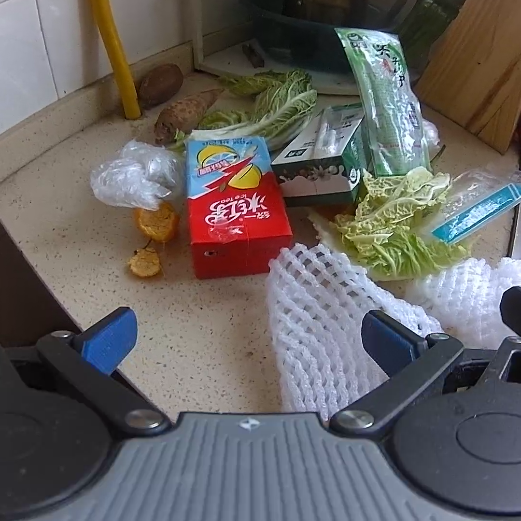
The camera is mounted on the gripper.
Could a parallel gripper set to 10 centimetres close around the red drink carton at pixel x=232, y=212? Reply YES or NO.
YES
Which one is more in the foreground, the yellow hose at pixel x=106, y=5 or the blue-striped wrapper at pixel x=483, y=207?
The blue-striped wrapper
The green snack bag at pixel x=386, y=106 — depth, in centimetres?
27.5 centimetres
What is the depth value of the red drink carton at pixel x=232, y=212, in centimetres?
23.8 centimetres
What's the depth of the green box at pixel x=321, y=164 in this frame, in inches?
9.1 inches
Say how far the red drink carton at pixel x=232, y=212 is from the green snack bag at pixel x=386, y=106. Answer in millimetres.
160 millimetres
